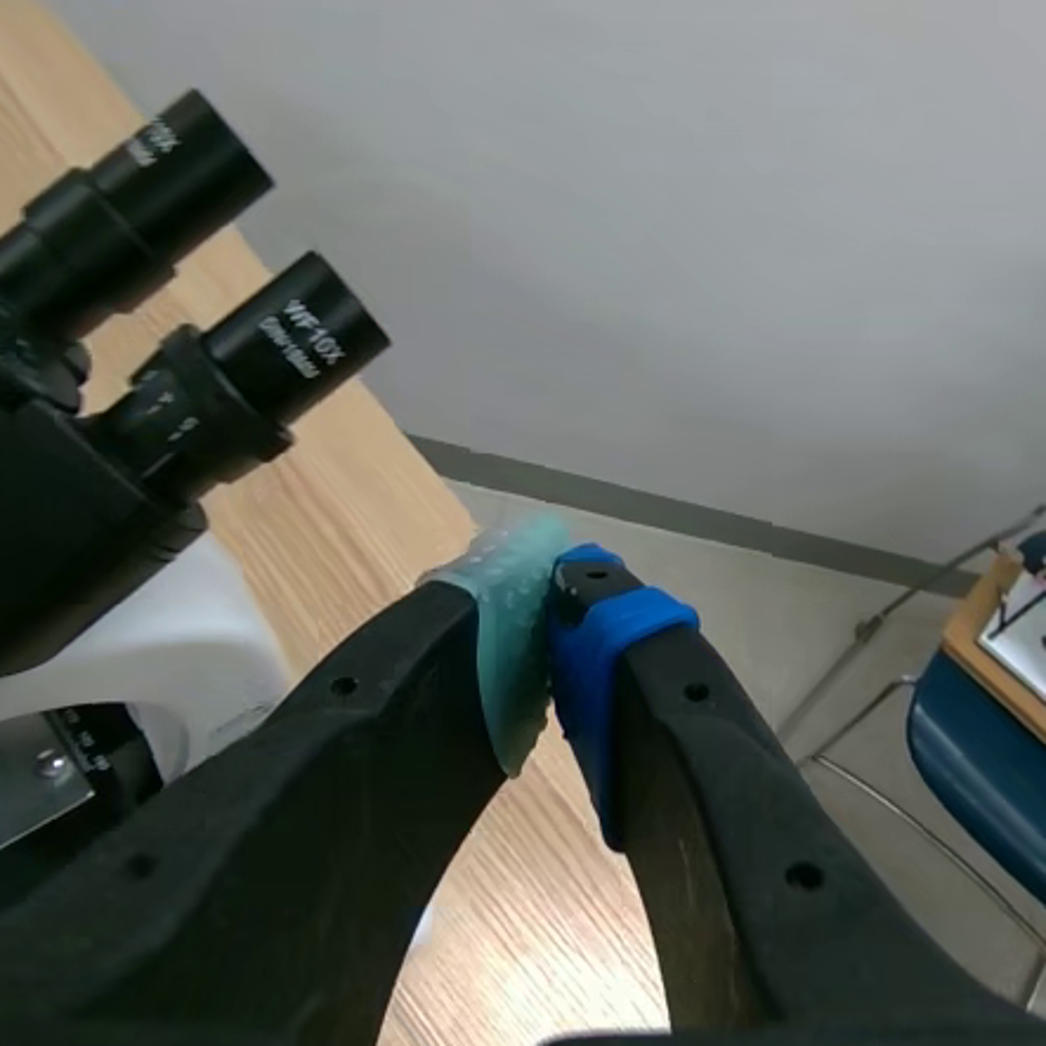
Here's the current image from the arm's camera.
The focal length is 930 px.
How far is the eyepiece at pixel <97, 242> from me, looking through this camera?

The camera is 21.8 cm from the eyepiece at pixel <97, 242>.

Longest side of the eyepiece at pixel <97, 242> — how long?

Around 6.6 cm, longest side.

